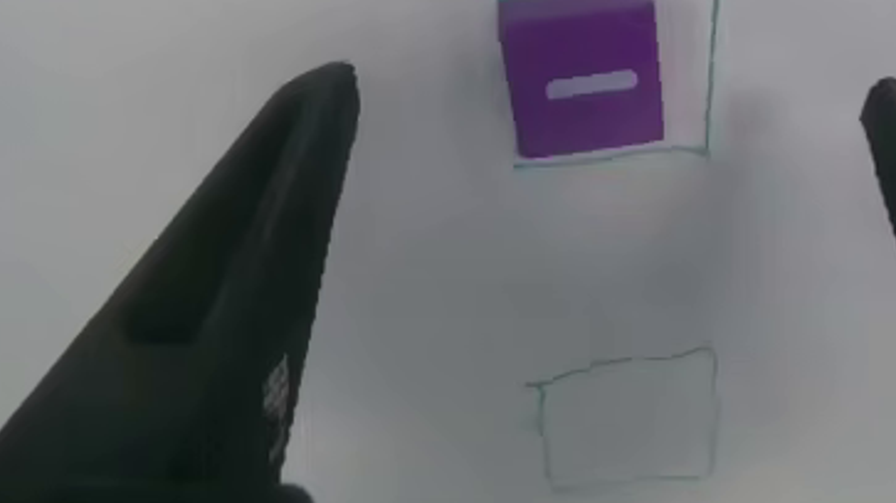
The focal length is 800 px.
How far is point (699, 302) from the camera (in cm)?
20.2
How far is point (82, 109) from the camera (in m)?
0.17
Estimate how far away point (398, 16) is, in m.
0.16
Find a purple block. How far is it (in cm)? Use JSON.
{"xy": [578, 33], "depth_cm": 15.0}
